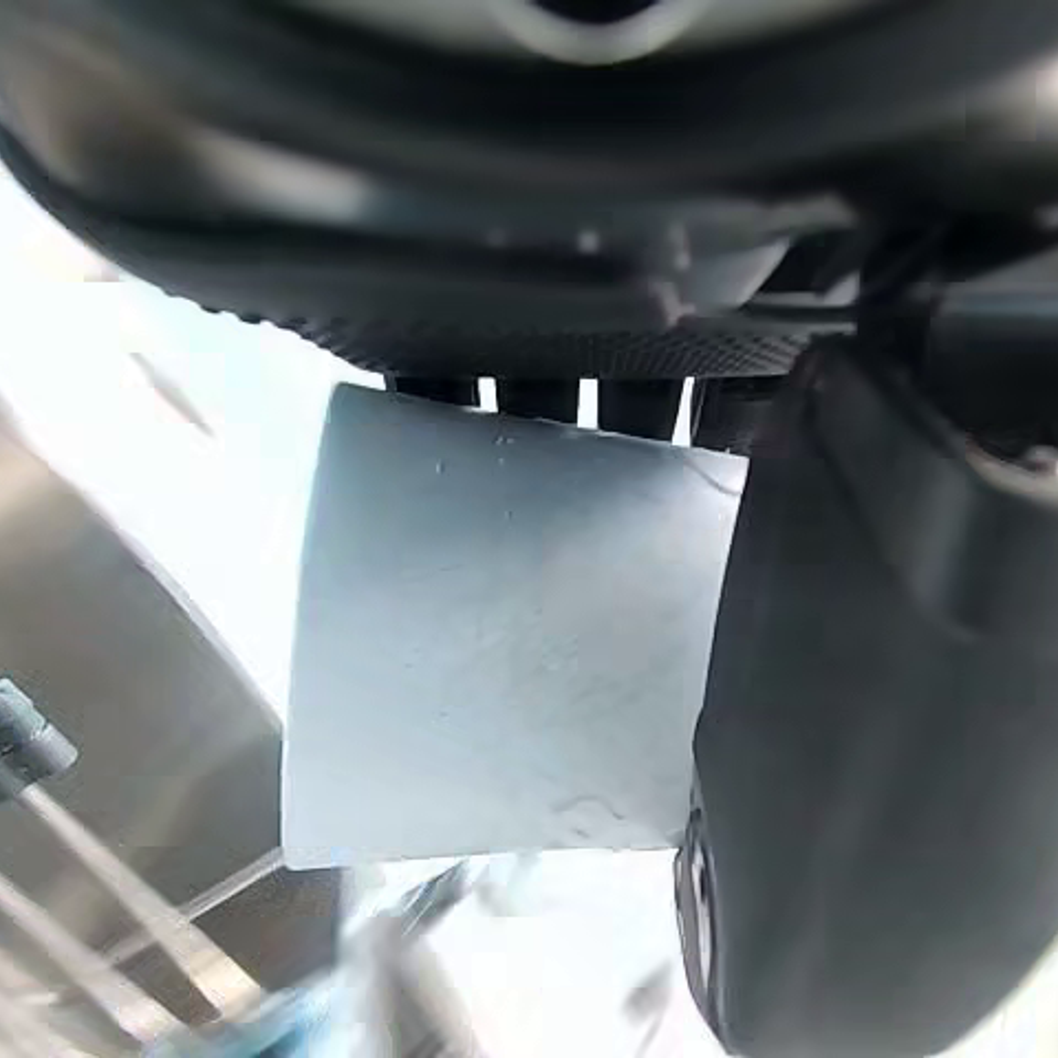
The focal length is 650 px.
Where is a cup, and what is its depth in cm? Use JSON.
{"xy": [501, 640], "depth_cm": 8.3}
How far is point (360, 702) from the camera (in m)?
0.08
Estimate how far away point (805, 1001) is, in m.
0.07
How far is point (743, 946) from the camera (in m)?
0.07
